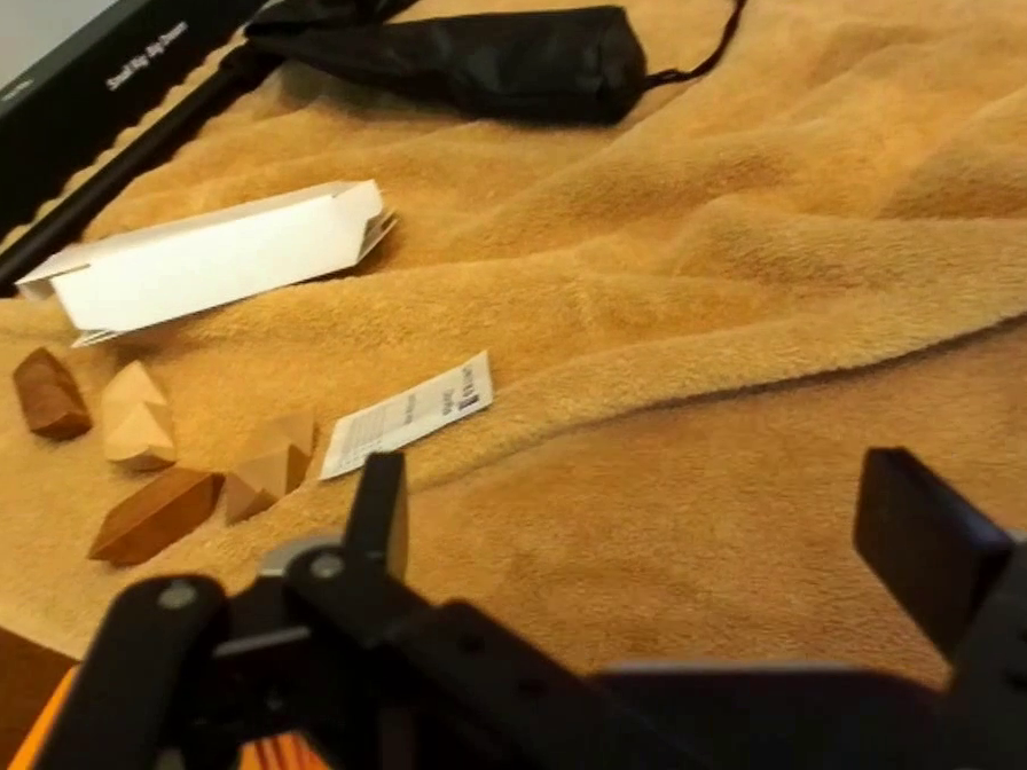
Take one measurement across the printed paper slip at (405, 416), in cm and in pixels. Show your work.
Real span ≈ 8.1 cm
Endpoints: (323, 455), (490, 377)
Span in the image = √((490 − 323)² + (455 − 377)²) = 184 px
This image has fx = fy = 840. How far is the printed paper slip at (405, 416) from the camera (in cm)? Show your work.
Distance from the camera = focal length × real span ÷ span in the image = 840 × 8.1 ÷ 184 = 37.0 cm
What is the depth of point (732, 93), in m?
0.465
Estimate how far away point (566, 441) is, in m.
0.344
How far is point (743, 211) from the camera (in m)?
0.375
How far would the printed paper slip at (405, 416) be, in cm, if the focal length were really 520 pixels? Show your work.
Distance from the camera = focal length × real span ÷ span in the image = 520 × 8.1 ÷ 184 = 22.9 cm
